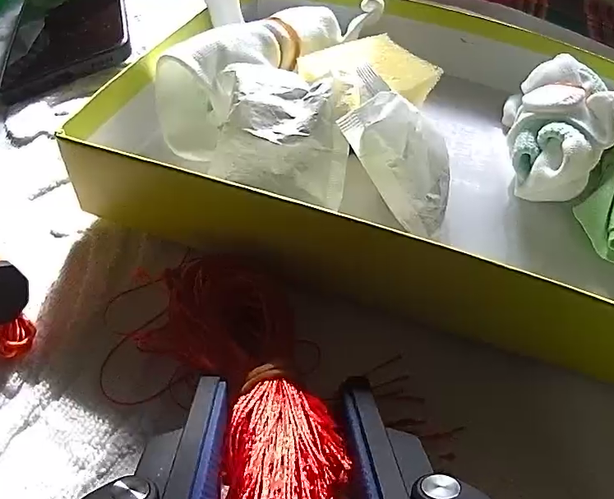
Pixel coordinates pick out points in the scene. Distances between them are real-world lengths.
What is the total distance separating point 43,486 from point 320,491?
0.244ft

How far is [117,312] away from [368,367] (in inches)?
2.97

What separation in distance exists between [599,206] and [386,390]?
9.9 centimetres

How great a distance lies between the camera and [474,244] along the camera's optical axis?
6.15 inches

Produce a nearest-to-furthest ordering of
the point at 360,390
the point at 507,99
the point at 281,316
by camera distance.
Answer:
the point at 360,390 → the point at 281,316 → the point at 507,99

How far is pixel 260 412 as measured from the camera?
0.108m

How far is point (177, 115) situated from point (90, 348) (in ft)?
0.294

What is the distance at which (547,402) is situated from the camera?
126 mm

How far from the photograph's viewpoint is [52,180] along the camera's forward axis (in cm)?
18.3

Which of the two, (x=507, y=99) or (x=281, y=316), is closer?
(x=281, y=316)

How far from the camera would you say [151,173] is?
133 mm

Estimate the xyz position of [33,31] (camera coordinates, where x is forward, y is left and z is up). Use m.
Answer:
(0.256, 0.165, 0.135)

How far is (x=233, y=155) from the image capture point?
15.4 cm

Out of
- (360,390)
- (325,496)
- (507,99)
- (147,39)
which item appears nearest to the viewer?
(325,496)

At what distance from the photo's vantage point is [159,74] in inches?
6.86

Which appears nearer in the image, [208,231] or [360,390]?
[360,390]

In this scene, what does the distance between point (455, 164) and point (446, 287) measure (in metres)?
0.076

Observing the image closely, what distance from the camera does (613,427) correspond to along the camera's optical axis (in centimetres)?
12.0

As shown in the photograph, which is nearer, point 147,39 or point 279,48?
point 279,48

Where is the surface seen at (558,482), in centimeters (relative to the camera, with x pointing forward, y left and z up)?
(11.1, -6.7, -6.0)

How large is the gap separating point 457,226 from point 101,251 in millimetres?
118

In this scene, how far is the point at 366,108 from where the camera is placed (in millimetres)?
130

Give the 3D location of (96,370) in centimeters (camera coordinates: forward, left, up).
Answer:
(13.1, 5.9, -3.4)
